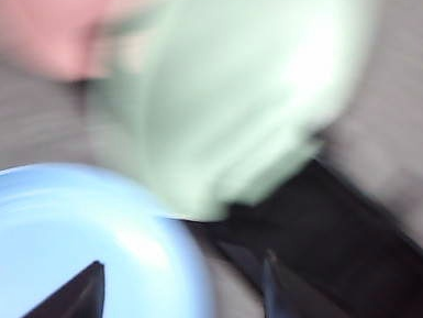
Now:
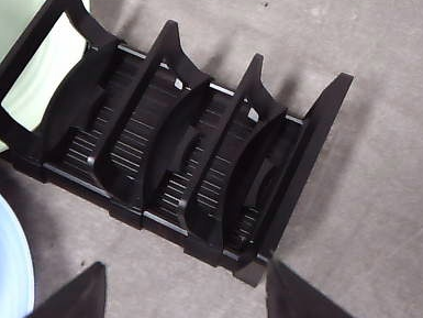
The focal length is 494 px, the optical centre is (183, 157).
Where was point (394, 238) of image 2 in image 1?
out of view
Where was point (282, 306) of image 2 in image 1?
on the gripper
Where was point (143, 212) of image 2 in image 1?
out of view
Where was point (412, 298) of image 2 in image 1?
out of view
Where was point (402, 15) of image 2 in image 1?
out of view
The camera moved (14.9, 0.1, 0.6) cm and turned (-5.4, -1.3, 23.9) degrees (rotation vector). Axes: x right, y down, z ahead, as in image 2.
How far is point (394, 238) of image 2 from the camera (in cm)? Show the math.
In image 1: out of view, so can't triangulate
Depth by eye ≈ 32.1 cm
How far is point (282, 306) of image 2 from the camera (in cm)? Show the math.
In image 1: it moves with the camera, so can't triangulate
Depth by eye ≈ 10.1 cm
